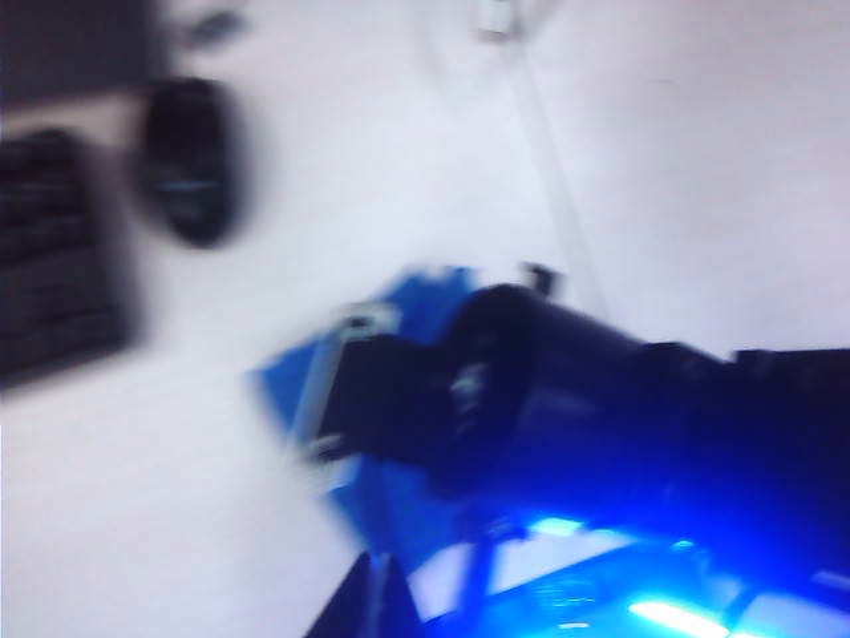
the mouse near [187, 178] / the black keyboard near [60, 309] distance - 10cm
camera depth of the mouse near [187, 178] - 36cm
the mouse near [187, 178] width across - 6cm
